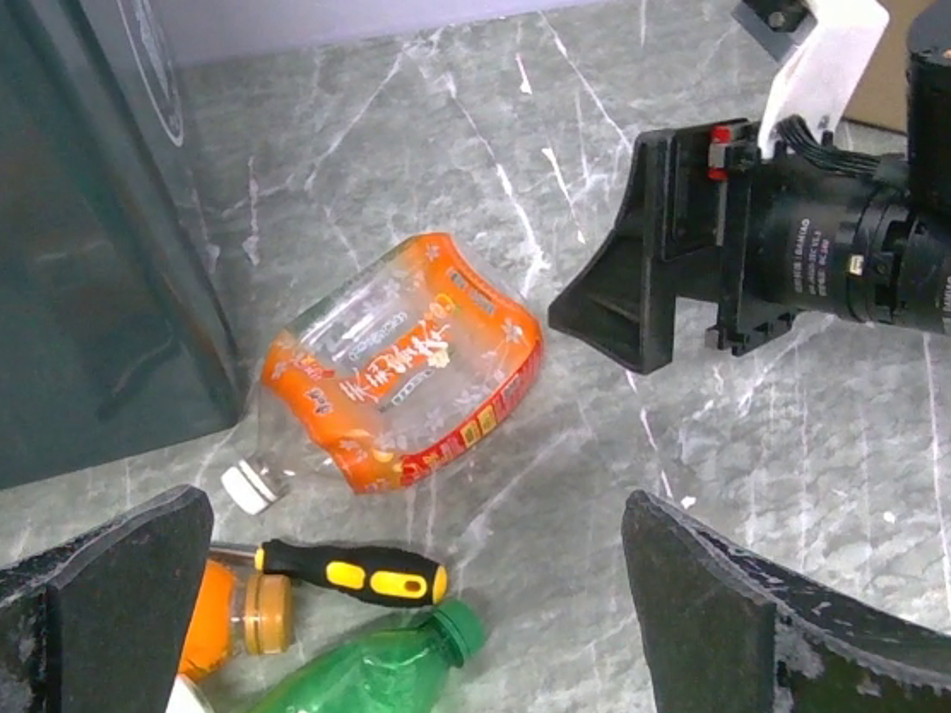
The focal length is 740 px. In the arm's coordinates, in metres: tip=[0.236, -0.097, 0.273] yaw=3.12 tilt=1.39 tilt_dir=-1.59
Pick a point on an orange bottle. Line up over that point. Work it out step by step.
Orange bottle: pixel (242, 607)
Going straight down, the gripper lands at: (439, 688)
Gap right in the image ≈ -0.098 m
Gap up in the image ≈ 0.034 m
Image right, in the arm's axes = (cos(yaw), sin(yaw)) = (cos(3.12), sin(3.12)) = (-1.000, 0.022)
Image up, in the arm's axes = (-sin(yaw), cos(yaw)) = (-0.022, -1.000)
Move = gap right × image right + gap up × image up = -0.098 × (-1.000, 0.022) + 0.034 × (-0.022, -1.000) = (0.097, -0.036) m
New position = tip + move = (0.236, -0.097) + (0.097, -0.036) = (0.333, -0.133) m
Length of the move = √(0.097² + (-0.036)²) = 0.103 m
Lined up before moving (within 0.02 m)? 0.103 ≥ 0.02, so no
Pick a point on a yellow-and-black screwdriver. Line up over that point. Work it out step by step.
Yellow-and-black screwdriver: pixel (389, 577)
Going straight down, the gripper lands at: (439, 688)
Gap right in the image ≈ -0.027 m
Gap up in the image ≈ 0.053 m
Image right, in the arm's axes = (cos(yaw), sin(yaw)) = (cos(3.12), sin(3.12)) = (-1.000, 0.022)
Image up, in the arm's axes = (-sin(yaw), cos(yaw)) = (-0.022, -1.000)
Move = gap right × image right + gap up × image up = -0.027 × (-1.000, 0.022) + 0.053 × (-0.022, -1.000) = (0.026, -0.054) m
New position = tip + move = (0.236, -0.097) + (0.026, -0.054) = (0.262, -0.151) m
Length of the move = √(0.026² + (-0.054)²) = 0.060 m
Lined up before moving (within 0.02 m)? 0.060 ≥ 0.02, so no
